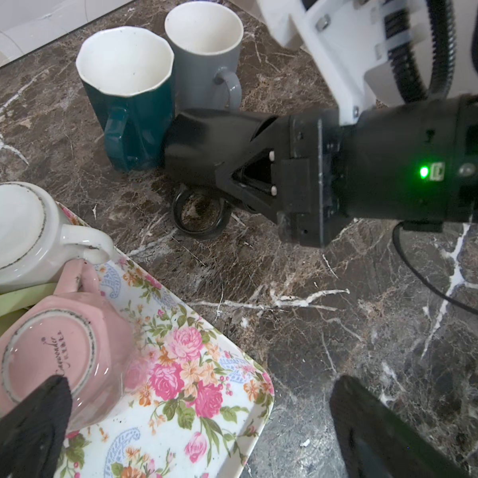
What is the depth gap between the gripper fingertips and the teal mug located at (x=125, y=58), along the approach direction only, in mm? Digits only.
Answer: 230
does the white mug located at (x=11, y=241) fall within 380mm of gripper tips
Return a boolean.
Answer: true
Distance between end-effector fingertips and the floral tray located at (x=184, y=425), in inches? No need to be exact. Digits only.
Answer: 6
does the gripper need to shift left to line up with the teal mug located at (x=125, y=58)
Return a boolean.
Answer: true
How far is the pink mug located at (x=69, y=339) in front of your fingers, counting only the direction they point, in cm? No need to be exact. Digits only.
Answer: 4
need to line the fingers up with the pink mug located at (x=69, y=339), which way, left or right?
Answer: left
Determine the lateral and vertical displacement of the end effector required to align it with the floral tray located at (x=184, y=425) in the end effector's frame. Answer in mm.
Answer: 14 left / 147 down
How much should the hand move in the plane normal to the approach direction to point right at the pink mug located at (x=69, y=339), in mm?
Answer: 71 left / 24 down
